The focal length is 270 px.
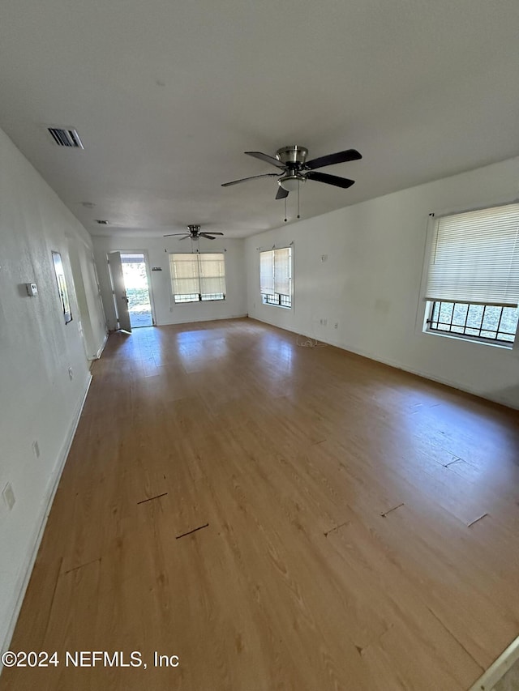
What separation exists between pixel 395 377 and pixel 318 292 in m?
2.52

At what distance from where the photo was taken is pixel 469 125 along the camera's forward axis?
212 cm

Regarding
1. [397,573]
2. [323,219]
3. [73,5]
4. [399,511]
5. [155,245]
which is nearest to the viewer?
[73,5]

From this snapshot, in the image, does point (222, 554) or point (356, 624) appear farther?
point (222, 554)

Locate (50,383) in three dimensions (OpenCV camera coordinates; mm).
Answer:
(-1757, 321, 2293)

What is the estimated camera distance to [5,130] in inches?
77.4

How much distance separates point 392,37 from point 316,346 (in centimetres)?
453

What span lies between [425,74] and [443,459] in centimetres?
265

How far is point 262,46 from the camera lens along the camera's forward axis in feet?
4.45

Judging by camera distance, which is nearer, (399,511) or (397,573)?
(397,573)

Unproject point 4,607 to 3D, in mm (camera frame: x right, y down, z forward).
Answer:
(-1112, 1142, 1188)

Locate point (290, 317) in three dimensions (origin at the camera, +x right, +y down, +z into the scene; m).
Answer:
(0.78, -0.71, 6.80)

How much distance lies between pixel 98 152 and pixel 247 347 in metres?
3.83

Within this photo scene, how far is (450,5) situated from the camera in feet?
3.83

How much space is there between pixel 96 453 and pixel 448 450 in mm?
3095

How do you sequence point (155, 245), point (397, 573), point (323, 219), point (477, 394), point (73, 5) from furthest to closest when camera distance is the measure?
point (155, 245), point (323, 219), point (477, 394), point (397, 573), point (73, 5)

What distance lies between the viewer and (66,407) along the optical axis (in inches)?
107

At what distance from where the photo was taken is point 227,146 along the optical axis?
2.34 meters

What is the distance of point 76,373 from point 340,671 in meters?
3.54

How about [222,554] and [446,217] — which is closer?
[222,554]

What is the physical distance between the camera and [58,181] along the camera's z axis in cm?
309

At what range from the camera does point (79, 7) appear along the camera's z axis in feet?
3.67

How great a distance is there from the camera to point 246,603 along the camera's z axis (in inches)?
50.9
